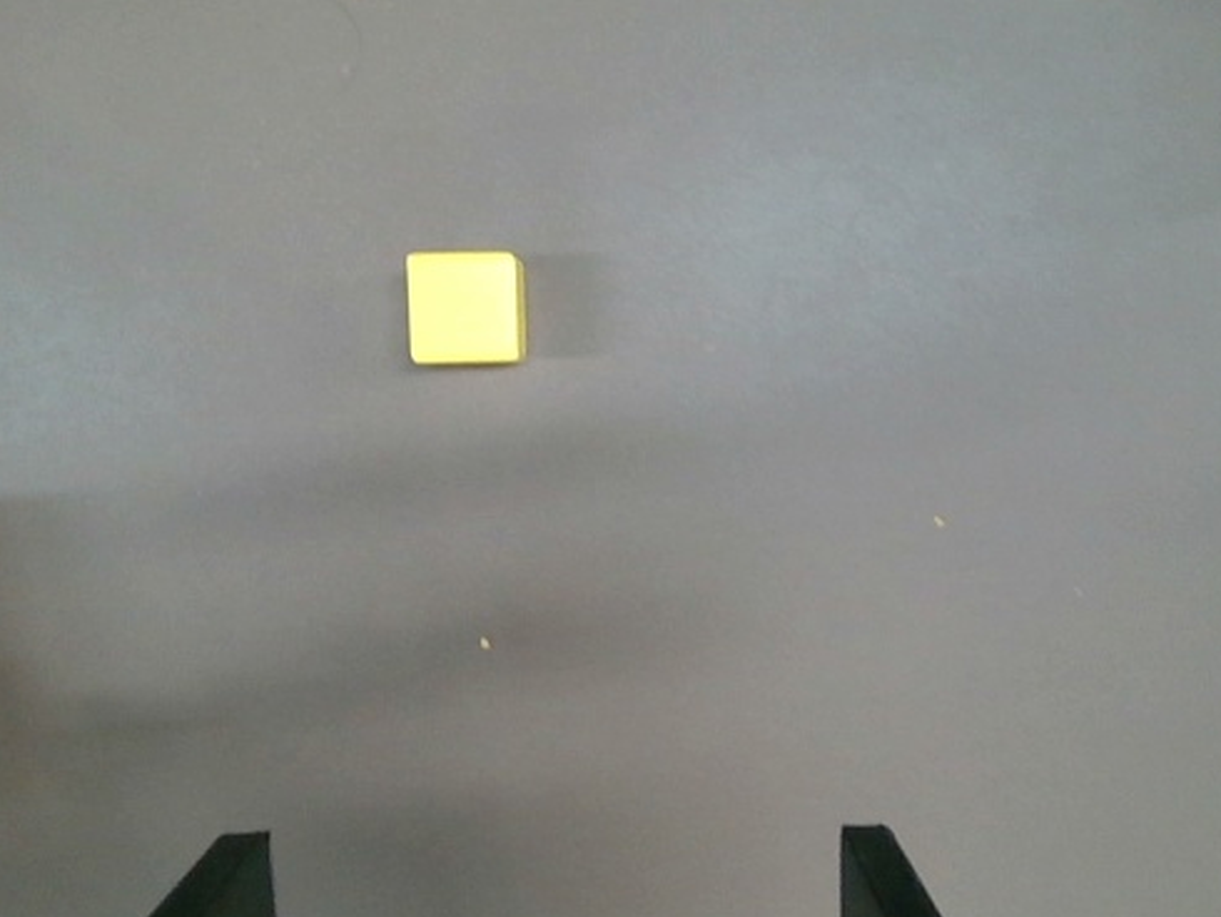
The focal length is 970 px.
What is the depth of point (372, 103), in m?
0.476
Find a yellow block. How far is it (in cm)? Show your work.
Position in the image: (469, 297)
Endpoints: (409, 308), (524, 308)
Apparent size = 524 - 409 = 115 px
Real size ≈ 5.3 cm
Distance = focal length * real size / apparent size = 970 * 5.3 / 115 = 44.7 cm
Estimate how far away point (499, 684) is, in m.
0.522
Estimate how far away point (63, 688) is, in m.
0.537
